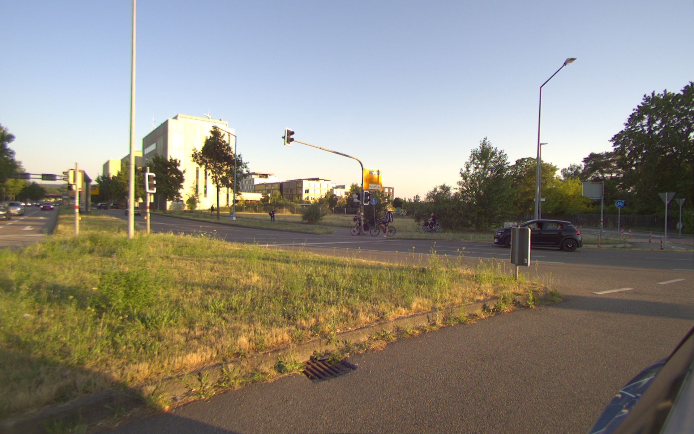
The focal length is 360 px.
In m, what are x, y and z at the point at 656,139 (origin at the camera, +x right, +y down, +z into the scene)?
(43.07, -9.66, 49.18)

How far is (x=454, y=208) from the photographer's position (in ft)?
102

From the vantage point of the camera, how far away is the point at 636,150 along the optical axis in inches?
2210

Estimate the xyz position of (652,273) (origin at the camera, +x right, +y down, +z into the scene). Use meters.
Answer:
(8.57, 1.60, 9.90)

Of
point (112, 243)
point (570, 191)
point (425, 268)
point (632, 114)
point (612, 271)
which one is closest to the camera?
point (425, 268)

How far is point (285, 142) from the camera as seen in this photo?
20512mm

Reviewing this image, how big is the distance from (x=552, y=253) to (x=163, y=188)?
63.9 m

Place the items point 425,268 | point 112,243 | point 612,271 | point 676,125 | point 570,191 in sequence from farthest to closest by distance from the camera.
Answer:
point 570,191
point 676,125
point 112,243
point 612,271
point 425,268

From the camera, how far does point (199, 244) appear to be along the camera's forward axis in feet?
37.2

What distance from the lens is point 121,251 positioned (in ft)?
25.7

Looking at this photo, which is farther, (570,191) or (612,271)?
(570,191)

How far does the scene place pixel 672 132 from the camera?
4847cm

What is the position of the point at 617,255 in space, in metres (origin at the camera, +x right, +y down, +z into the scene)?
(11.44, 1.69, 14.94)

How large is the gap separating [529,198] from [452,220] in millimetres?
55228

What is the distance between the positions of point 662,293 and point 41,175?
8906cm

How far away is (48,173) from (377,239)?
76.2 metres

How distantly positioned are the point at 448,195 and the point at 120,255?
1024 inches

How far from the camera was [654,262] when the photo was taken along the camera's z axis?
1262 cm

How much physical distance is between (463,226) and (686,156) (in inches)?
1735

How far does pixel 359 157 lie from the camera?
25.4 m

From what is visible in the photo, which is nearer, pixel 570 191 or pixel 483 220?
pixel 483 220

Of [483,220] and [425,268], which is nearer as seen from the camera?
[425,268]

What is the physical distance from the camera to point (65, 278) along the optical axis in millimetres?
6080
